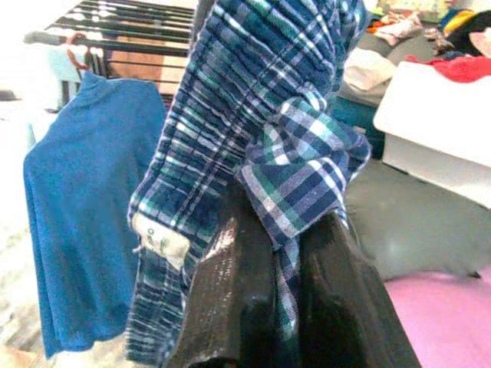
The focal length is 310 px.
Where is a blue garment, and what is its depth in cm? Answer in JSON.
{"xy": [84, 170], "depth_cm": 51.0}
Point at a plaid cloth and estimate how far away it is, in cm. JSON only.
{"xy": [261, 78], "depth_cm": 9.0}
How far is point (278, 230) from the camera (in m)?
0.065
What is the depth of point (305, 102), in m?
0.086
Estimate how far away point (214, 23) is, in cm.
8.5
